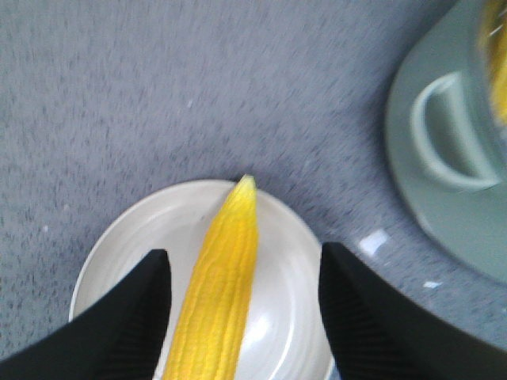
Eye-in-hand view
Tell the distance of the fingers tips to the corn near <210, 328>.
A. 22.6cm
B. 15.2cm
B. 15.2cm
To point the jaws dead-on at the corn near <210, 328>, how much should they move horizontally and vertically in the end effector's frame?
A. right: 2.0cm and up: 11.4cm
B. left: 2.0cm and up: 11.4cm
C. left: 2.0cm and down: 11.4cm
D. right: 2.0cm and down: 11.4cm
C. left: 2.0cm and down: 11.4cm
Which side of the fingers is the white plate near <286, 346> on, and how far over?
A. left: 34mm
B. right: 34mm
B. right: 34mm
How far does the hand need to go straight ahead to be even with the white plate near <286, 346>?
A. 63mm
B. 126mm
B. 126mm
